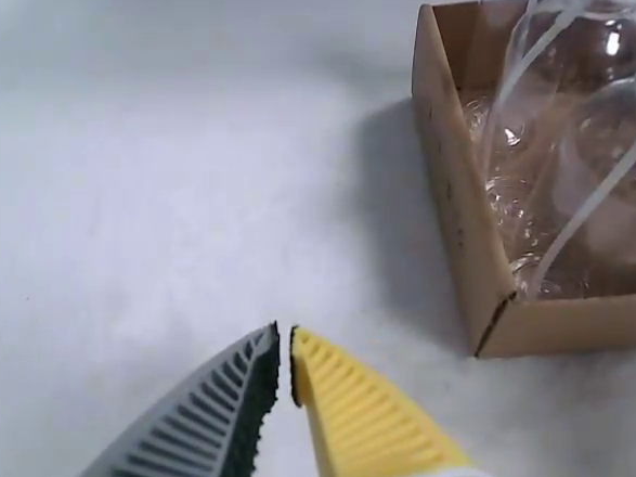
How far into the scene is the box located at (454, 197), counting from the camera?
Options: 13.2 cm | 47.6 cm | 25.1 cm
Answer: 25.1 cm
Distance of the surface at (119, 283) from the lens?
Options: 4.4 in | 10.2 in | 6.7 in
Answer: 10.2 in
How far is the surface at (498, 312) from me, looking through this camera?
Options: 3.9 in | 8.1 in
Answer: 8.1 in
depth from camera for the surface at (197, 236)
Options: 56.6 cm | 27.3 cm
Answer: 27.3 cm
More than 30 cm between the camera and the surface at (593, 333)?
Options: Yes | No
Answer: No
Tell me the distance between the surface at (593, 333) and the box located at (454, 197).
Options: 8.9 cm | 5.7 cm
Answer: 8.9 cm
